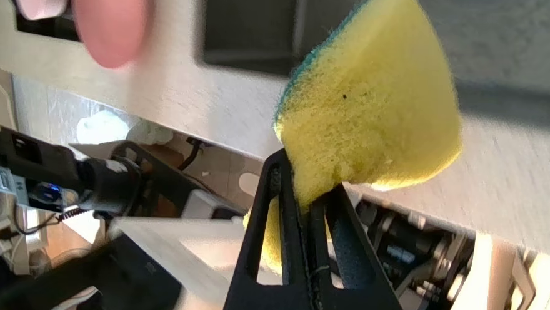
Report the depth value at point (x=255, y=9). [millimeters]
636 millimeters.
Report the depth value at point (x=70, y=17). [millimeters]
766 millimeters.
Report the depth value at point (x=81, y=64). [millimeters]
771 millimeters.
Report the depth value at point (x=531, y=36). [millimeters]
509 millimeters.
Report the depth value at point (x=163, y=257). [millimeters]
338 millimeters.
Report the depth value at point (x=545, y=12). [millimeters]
499 millimeters.
